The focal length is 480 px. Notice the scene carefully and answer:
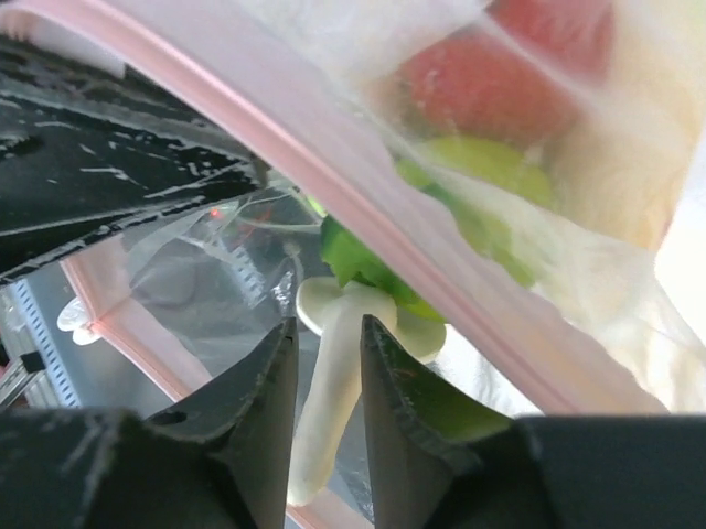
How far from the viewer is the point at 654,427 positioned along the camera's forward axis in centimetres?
3.3

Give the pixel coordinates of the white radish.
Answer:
(333, 380)

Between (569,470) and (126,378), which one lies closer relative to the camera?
(569,470)

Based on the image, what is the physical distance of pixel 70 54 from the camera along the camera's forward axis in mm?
67

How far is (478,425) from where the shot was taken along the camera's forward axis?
0.224ft

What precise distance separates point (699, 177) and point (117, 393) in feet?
2.07

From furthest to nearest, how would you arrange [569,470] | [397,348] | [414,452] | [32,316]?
[32,316], [397,348], [414,452], [569,470]

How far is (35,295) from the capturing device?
0.66 metres

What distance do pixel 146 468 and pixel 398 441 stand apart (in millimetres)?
38

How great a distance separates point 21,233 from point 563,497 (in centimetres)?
9.4

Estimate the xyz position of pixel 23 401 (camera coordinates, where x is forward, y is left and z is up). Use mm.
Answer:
(690, 502, -209)

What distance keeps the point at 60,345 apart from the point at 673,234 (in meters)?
0.71

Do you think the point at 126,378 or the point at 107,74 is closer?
the point at 107,74

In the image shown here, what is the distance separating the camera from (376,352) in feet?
0.36

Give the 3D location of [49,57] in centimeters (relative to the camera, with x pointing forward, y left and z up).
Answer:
(6.7, 4.5, 3.0)

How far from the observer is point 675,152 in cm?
29.1

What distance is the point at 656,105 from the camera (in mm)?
290

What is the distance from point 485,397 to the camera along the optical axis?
0.36 m
